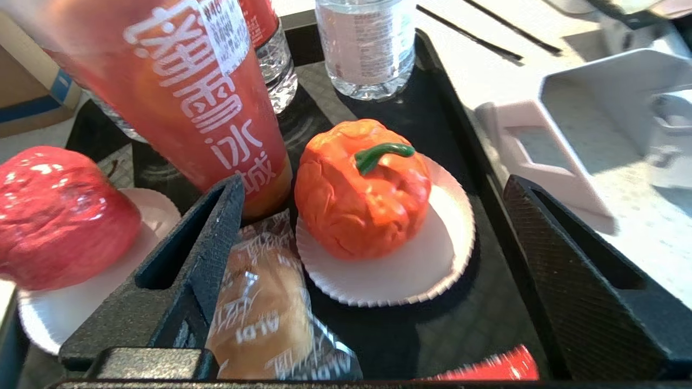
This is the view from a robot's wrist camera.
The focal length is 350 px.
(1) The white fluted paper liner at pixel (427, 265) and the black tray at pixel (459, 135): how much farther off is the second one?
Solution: 1.9 inches
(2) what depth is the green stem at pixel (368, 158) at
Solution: 6.6 inches
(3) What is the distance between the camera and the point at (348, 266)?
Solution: 7.7 inches
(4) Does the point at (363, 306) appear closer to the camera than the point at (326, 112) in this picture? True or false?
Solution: True
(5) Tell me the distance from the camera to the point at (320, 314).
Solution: 7.3 inches
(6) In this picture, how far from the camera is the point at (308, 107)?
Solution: 10.7 inches
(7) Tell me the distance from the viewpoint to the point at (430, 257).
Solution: 7.6 inches
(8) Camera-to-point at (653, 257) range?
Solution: 7.6 inches
